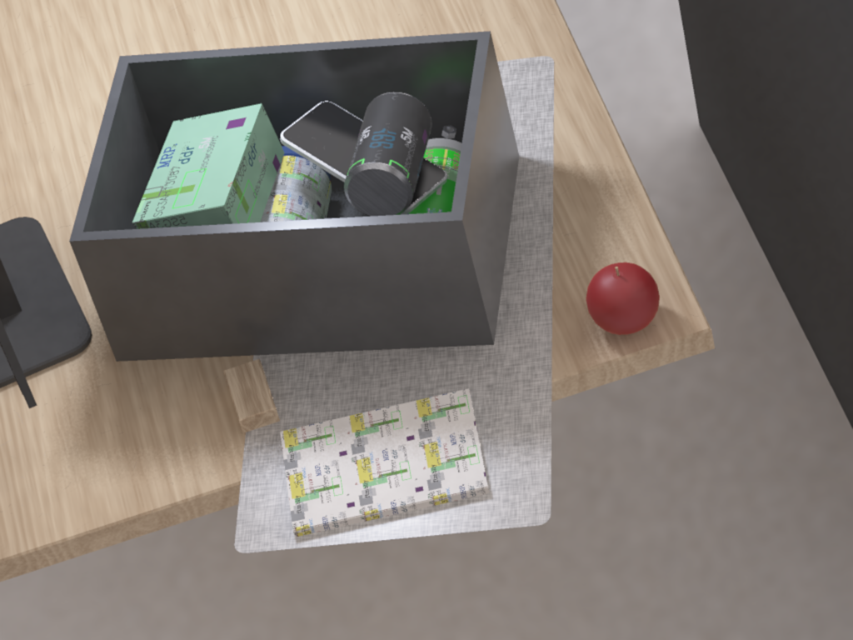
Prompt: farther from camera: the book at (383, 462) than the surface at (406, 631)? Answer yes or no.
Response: no

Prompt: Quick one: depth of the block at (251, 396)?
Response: 2.84 metres

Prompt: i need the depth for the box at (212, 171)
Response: 2.87 metres

